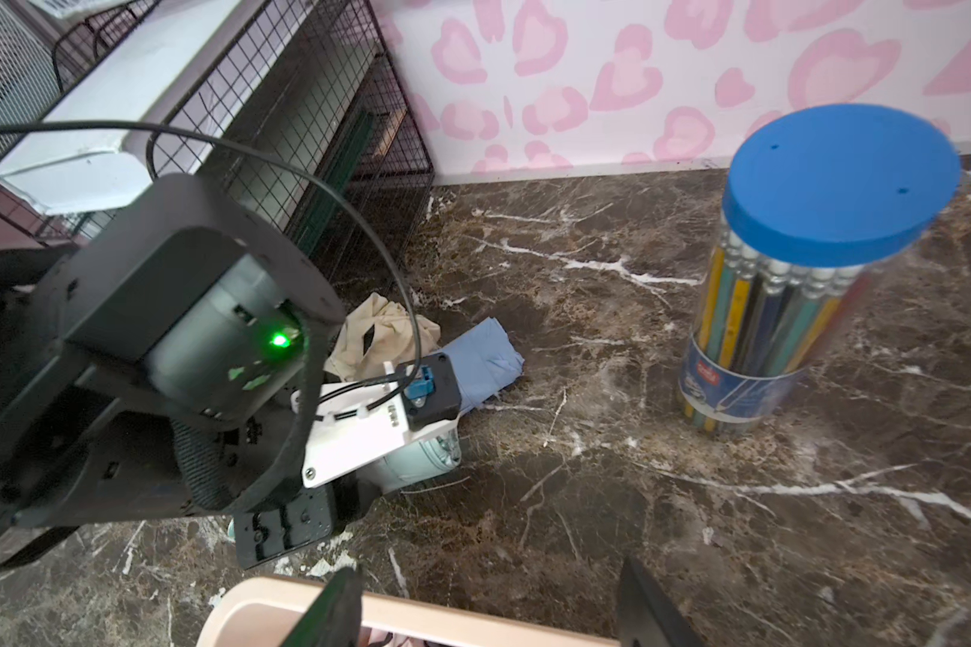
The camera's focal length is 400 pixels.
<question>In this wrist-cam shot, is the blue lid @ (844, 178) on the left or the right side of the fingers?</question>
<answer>Right</answer>
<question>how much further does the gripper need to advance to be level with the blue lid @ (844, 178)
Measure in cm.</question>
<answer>9.9 cm</answer>
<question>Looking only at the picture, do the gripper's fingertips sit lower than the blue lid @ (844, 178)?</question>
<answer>Yes</answer>
